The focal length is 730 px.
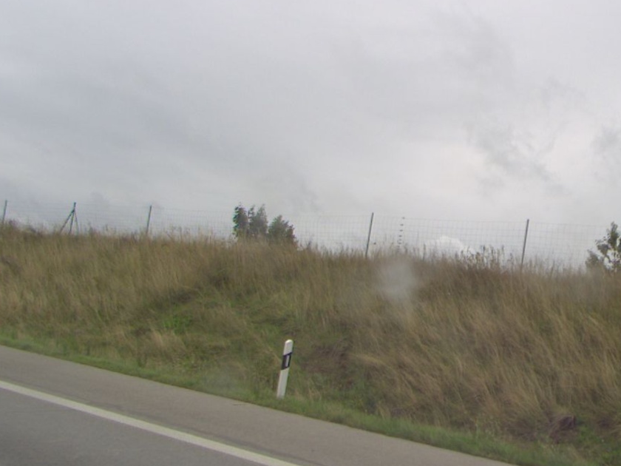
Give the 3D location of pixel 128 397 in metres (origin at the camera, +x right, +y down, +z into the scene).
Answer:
(-2.53, 2.26, 10.93)

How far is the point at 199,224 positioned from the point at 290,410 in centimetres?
1521

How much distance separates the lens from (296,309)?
19382 mm

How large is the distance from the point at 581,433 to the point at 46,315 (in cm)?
1735

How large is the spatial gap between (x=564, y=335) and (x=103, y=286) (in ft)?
50.3

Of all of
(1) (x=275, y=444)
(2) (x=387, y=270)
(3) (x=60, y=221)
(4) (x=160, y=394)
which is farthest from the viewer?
(3) (x=60, y=221)

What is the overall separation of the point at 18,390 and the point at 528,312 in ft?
32.6

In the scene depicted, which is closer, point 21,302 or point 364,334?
point 364,334

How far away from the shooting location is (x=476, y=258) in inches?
719

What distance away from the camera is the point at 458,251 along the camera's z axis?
18.7m

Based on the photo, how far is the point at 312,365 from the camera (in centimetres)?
1699

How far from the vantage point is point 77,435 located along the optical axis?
7.71 m

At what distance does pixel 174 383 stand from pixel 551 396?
6726mm

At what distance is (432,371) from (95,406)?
7184 millimetres

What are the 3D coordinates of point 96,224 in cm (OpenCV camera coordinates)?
(-789, -19, 3038)

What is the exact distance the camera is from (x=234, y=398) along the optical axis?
12.1 metres

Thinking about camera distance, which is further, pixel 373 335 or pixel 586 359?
pixel 373 335

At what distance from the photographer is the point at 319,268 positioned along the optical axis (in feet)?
69.0

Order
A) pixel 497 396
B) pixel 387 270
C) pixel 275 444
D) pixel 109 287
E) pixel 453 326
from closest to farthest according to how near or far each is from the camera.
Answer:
pixel 275 444 < pixel 497 396 < pixel 453 326 < pixel 387 270 < pixel 109 287

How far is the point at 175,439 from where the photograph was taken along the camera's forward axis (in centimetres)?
812

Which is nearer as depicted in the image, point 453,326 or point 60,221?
point 453,326

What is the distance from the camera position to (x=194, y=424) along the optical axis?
919 centimetres

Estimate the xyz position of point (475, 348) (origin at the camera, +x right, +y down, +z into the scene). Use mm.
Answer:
(3444, 2299, 14968)
